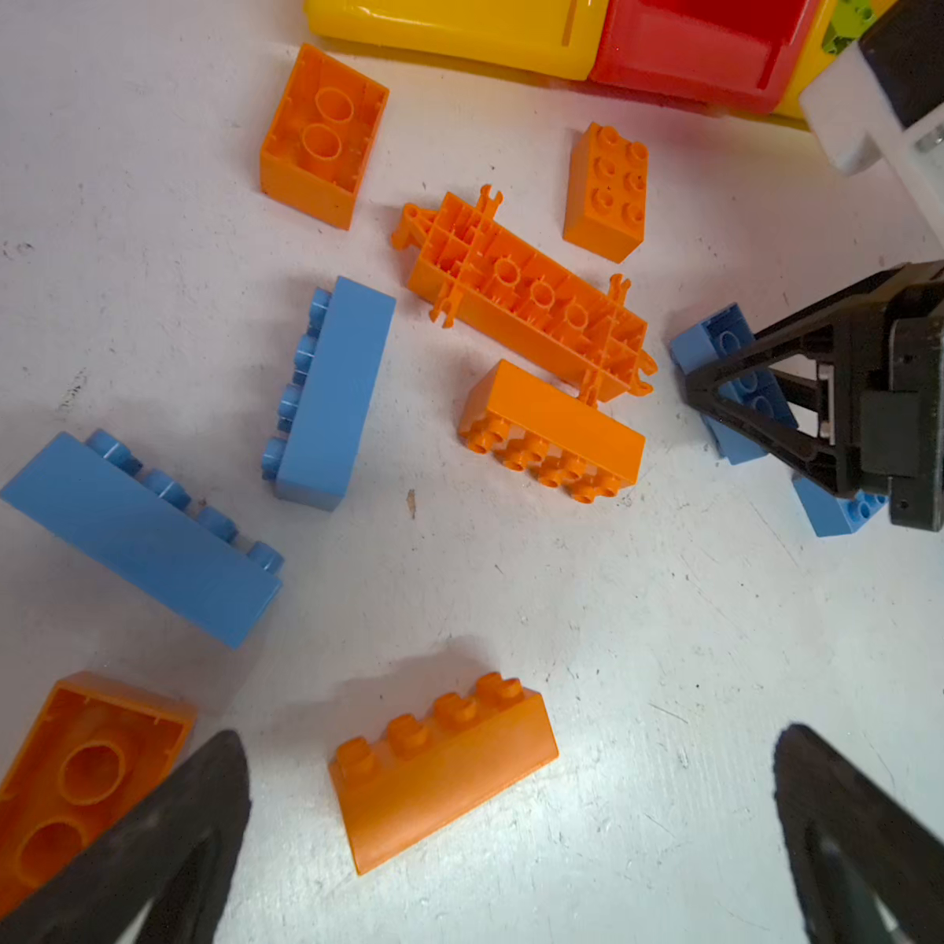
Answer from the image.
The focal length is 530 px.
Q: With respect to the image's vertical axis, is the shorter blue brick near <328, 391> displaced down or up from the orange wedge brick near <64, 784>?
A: up
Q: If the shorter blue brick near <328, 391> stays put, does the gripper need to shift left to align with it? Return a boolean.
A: true
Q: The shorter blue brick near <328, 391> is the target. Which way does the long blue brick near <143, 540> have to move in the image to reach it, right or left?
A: right
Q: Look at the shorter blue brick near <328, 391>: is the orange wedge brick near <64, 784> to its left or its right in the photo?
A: left
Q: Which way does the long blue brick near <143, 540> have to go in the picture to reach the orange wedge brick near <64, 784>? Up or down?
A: down
